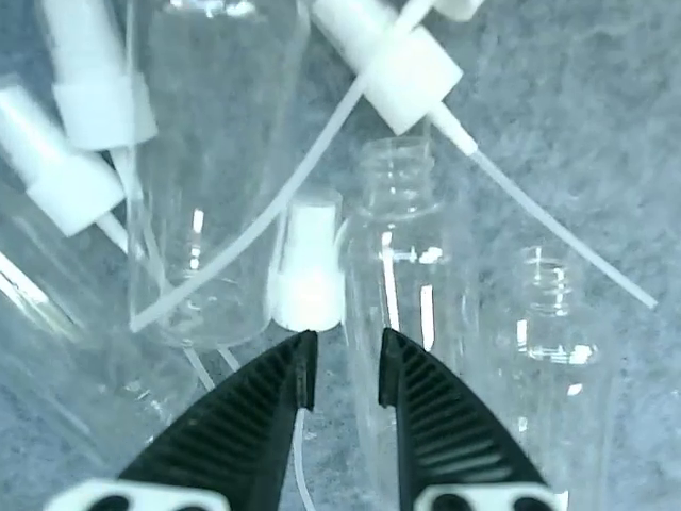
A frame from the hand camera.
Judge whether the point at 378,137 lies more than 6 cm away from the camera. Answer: yes
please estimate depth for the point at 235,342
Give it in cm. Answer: Depth: 17.9 cm.
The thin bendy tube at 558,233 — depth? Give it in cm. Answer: Depth: 15.8 cm.
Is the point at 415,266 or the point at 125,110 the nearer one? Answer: That would be the point at 125,110.
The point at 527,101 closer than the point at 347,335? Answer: yes
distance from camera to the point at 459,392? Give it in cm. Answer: Maybe 10.3 cm.
